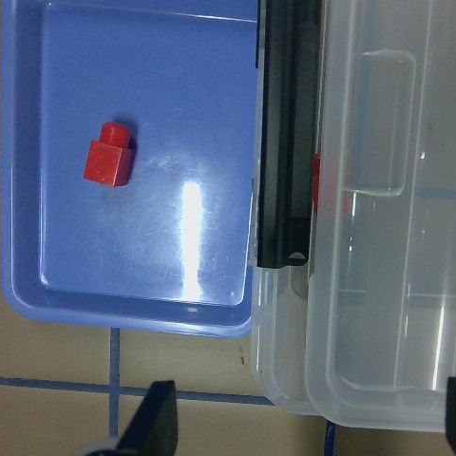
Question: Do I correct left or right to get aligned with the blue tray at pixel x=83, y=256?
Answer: Left.

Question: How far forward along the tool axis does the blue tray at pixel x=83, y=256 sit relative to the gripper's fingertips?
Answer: 29.6 centimetres.

